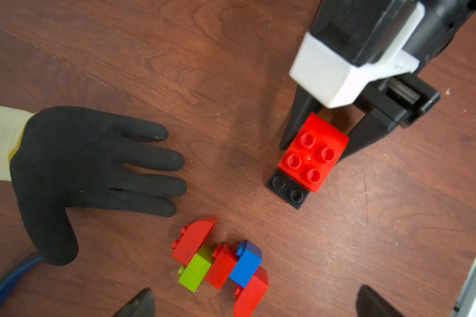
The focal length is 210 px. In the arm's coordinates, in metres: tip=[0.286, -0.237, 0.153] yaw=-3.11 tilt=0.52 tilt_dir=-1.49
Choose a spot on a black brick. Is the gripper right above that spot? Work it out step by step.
Black brick: at (286, 191)
Spot straight below the gripper: (262, 228)
Error right in the image ≈ 0.022 m
Error up in the image ≈ 0.040 m
Image right, in the arm's axes = (cos(yaw), sin(yaw)) = (cos(-3.11), sin(-3.11)) = (-1.000, -0.032)
Image up, in the arm's axes = (-sin(yaw), cos(yaw)) = (0.032, -1.000)
Move = error right · image right + error up · image up = 0.022 · (-1.000, -0.032) + 0.040 · (0.032, -1.000) = (-0.021, -0.041) m
Goal = tip + move = (0.286, -0.237) + (-0.021, -0.041) = (0.265, -0.278) m
Distance to move = √((-0.021)² + (-0.041)²) = 0.046 m
Lined up (within 0.02 m)? 0.046 ≥ 0.02, so no
